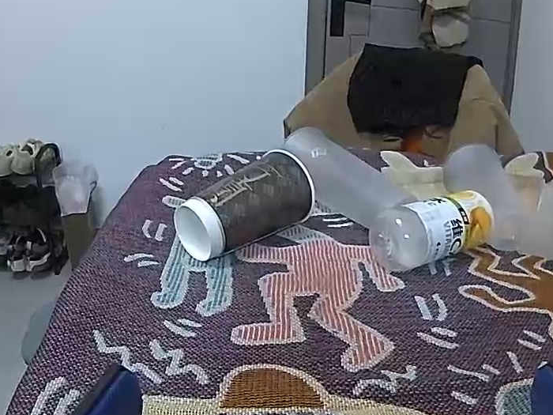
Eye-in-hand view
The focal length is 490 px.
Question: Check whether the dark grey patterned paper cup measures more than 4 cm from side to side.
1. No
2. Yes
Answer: 2

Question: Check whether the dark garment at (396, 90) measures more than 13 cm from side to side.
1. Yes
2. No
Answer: 1

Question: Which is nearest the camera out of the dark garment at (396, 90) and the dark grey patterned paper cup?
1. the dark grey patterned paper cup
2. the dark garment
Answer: 1

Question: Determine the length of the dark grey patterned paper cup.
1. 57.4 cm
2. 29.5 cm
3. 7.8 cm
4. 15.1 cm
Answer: 4

